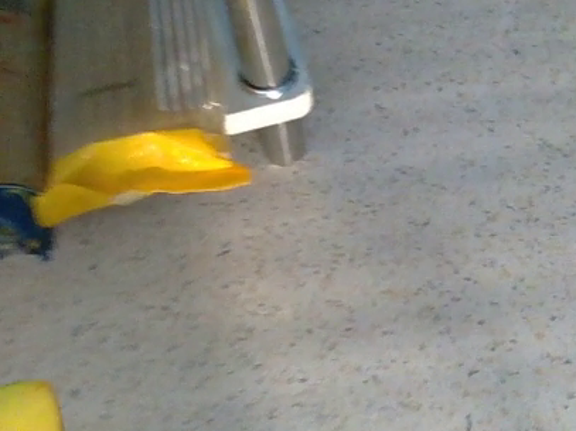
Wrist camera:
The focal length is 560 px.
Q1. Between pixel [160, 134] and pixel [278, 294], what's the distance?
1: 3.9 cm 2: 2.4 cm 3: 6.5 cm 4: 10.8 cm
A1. 4

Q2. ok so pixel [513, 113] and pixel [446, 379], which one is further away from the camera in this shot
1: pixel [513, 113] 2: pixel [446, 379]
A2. 1

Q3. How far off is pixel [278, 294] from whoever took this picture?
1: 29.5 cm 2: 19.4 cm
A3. 1

